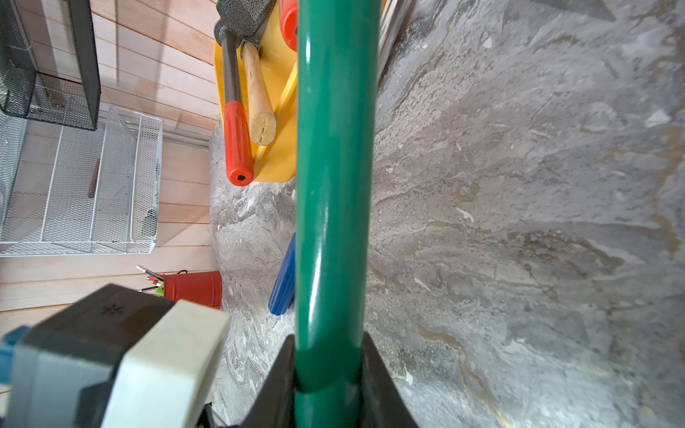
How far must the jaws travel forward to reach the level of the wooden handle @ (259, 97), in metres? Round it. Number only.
0.18
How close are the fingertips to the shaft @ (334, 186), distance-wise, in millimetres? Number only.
66
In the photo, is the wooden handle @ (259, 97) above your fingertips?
yes
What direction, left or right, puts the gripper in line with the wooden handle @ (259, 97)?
left
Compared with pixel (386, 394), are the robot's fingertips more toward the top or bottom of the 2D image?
top
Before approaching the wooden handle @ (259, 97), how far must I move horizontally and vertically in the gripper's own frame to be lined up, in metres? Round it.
0.07 left, 0.08 up
